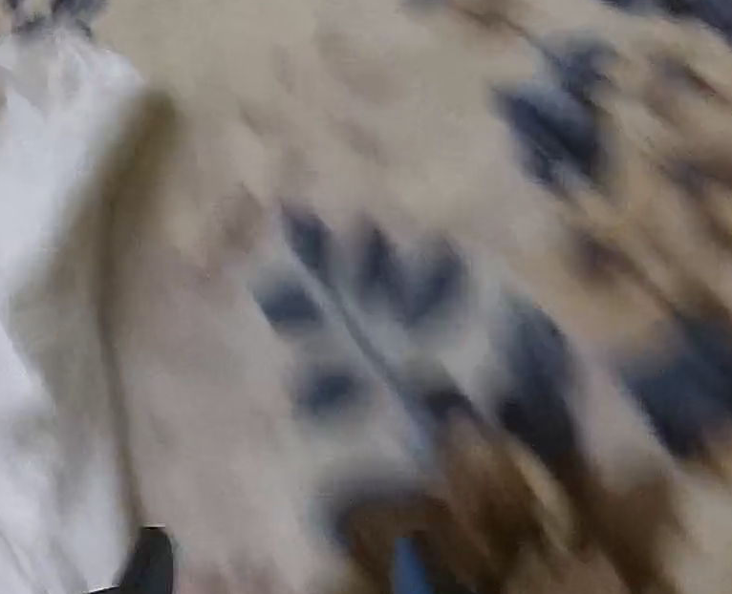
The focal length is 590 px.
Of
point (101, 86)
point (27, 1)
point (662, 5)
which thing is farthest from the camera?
point (27, 1)

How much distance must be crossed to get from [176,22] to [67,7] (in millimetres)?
77

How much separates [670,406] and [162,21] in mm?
244

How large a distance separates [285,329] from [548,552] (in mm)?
116

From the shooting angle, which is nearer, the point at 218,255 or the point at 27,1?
the point at 218,255

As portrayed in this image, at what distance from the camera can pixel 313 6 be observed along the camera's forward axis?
209 mm

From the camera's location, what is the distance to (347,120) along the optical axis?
203 mm

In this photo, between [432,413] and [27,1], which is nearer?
[432,413]

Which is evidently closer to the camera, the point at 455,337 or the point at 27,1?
the point at 455,337

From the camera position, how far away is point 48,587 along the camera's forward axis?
8.80 inches

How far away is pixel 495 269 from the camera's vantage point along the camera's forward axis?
0.184 metres

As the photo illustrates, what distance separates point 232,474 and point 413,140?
0.136 m

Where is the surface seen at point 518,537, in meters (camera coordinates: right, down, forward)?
(0.050, 0.074, 0.171)

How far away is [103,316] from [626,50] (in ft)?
0.726

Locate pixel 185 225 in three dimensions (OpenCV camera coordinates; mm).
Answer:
(-69, -29, 221)

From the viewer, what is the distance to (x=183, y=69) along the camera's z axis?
224 millimetres

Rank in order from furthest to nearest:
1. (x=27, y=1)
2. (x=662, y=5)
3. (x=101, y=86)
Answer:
(x=27, y=1) → (x=101, y=86) → (x=662, y=5)

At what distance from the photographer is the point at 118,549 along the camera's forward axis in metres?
0.206

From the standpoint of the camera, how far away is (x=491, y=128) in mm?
188

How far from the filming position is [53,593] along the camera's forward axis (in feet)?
0.724

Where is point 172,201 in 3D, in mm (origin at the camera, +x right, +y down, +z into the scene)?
(-75, -39, 223)

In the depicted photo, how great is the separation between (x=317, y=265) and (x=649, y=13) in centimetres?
15.1

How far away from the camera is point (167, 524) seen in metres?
0.215
